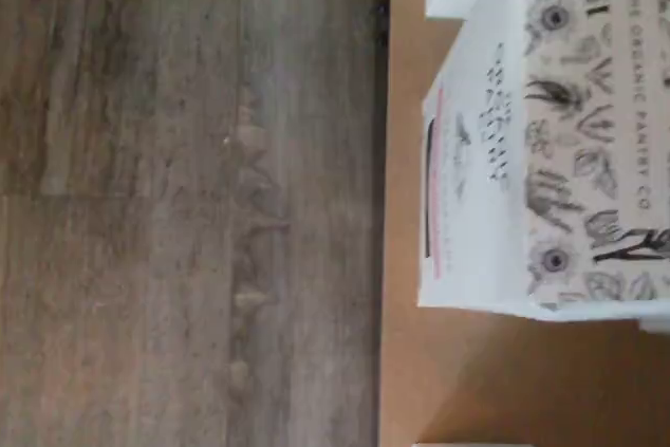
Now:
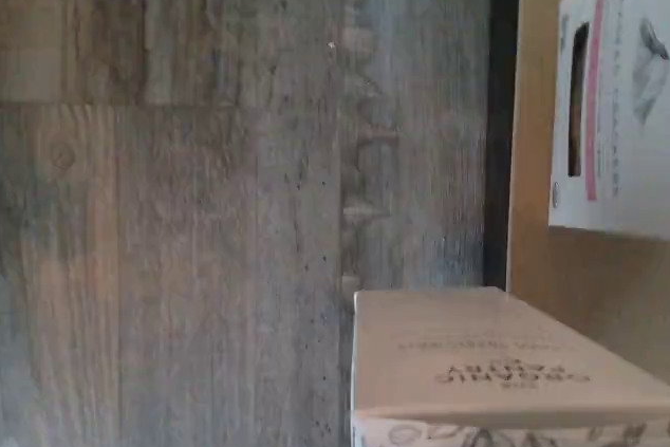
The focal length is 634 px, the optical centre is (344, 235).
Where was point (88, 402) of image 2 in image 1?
out of view
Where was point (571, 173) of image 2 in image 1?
[427, 255]
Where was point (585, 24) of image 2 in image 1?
[432, 121]
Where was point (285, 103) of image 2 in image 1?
[180, 193]
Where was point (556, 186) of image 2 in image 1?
[422, 269]
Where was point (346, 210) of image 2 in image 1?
[237, 297]
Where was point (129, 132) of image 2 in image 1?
[22, 221]
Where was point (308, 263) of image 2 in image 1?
[197, 351]
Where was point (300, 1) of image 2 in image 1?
[197, 101]
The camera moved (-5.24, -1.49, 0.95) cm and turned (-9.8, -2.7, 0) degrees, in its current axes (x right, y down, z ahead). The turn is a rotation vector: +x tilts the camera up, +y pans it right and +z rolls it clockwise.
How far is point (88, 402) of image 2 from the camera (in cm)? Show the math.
Same point in image 1: out of view, so can't triangulate
Depth by eye ≈ 42.0 cm
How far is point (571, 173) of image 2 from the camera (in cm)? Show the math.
Same point in image 1: (427, 255)
Lens distortion: small
Corrected for the turn = (427, 255) rotated by (9.8, 2.7, 0) degrees = (459, 146)
Shift in x = 459 - 571 = -112 px
Pixels from centre = 459 - 344 = 115 px
Depth = (focal length * move right - pixels from centre * move ahead) / shift = (634 * (-5.24) - 115 * 0.95) / (-112) = (-3322.16 - 109.25) / (-112) = -3431.41 / (-112) = 30.6 cm
